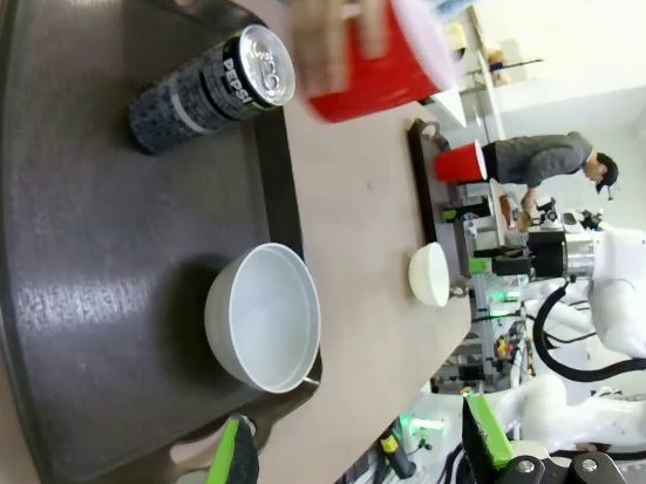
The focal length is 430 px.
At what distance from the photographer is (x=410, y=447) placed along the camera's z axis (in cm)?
89.9

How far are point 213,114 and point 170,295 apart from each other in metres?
0.13

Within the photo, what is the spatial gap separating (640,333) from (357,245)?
48.6 cm

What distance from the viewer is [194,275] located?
31.1 cm

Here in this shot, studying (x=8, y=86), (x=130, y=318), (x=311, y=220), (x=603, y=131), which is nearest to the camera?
(x=8, y=86)

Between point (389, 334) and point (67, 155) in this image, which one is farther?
point (389, 334)

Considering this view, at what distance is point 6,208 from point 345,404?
396 mm

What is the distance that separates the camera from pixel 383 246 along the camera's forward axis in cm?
61.1

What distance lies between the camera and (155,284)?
279mm

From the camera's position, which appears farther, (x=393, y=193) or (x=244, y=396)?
(x=393, y=193)

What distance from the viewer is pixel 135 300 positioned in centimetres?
26.3

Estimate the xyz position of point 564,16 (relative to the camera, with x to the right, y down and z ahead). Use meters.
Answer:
(2.211, -2.111, 3.106)

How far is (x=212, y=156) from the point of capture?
0.34 m

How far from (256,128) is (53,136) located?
0.663 feet

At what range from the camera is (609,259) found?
572mm

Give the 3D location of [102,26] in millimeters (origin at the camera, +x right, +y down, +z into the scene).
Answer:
(-159, -157, 252)

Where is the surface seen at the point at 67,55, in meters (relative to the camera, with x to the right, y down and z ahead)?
(-0.168, -0.124, 0.227)

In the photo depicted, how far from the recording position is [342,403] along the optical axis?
45.9 cm

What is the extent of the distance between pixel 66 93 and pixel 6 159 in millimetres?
63

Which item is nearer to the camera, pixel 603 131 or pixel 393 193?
pixel 393 193

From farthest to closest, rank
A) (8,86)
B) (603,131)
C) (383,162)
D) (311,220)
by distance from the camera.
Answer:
(603,131)
(383,162)
(311,220)
(8,86)

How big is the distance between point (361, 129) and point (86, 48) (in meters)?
0.43

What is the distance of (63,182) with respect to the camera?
22.5 centimetres
